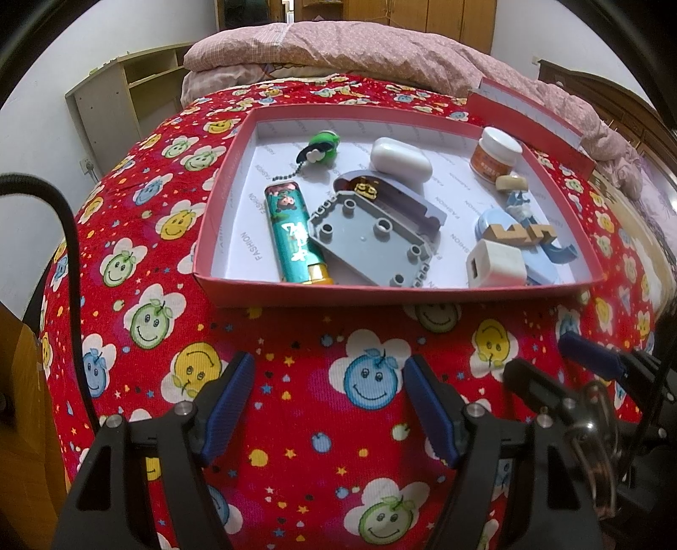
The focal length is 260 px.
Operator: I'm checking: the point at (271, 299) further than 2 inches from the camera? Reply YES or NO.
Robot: YES
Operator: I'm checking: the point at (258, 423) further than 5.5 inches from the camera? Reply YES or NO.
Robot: NO
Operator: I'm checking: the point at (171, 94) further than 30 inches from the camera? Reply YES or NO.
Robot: YES
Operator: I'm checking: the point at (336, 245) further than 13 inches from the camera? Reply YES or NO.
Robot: NO
